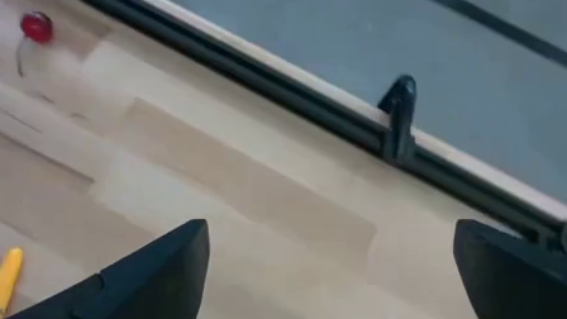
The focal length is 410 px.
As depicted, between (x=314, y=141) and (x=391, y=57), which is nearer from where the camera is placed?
(x=314, y=141)

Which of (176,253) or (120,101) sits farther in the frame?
(120,101)

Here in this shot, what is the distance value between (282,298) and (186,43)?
8.70 inches

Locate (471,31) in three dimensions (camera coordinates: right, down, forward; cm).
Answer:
(72.2, -49.4, 155.2)

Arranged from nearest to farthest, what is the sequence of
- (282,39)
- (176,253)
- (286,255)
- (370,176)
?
(176,253), (286,255), (370,176), (282,39)

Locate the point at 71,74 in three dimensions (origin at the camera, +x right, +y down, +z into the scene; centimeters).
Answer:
(-17.3, -7.0, 34.8)

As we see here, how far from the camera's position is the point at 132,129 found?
0.336m

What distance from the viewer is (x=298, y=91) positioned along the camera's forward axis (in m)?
0.345

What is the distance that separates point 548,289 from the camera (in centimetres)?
7.0

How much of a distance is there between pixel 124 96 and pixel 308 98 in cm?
15.0

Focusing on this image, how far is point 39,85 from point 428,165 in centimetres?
32.0

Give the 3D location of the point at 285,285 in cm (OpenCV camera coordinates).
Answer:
(0.2, 9.3, 30.5)

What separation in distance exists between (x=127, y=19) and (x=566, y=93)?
167.0 cm

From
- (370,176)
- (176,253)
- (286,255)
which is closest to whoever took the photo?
(176,253)

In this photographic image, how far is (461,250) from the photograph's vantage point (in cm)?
10.2

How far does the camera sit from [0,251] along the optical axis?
295mm

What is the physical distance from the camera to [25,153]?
321 millimetres

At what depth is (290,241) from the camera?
31.7 centimetres

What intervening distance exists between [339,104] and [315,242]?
0.378 feet

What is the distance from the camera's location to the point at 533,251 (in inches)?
3.23

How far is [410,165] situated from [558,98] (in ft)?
4.958

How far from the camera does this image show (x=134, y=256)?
8.3 centimetres

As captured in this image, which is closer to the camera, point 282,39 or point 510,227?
point 510,227
